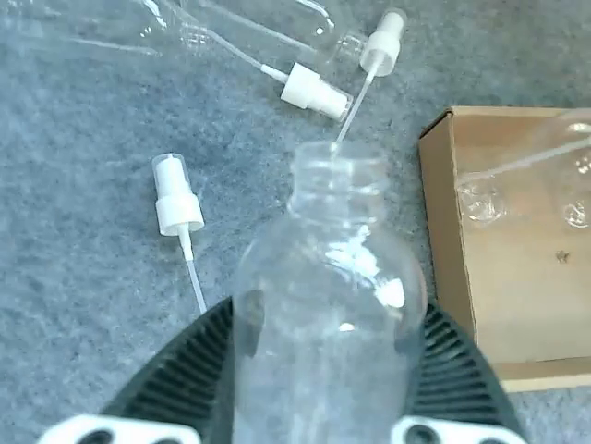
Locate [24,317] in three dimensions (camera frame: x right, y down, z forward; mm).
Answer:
(-141, 48, 209)

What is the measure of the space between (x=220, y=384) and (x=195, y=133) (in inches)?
7.32

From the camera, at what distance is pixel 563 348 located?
25.8 cm

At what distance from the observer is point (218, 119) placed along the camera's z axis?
0.254 meters

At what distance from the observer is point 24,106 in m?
0.234

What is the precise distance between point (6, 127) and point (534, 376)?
310mm

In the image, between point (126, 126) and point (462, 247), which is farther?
point (126, 126)

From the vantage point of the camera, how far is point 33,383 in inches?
7.99

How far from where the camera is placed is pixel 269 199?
24.8 cm

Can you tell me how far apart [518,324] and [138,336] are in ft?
0.725

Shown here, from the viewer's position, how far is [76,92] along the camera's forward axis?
9.50 inches

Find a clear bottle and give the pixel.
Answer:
(328, 267)

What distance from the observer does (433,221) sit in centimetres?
25.2

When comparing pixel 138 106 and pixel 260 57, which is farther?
pixel 260 57

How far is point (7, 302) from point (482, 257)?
267 mm

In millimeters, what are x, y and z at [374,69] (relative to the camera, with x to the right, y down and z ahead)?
(43, -98, 267)

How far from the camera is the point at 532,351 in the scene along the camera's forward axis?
254 millimetres

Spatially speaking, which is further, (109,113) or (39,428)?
(109,113)
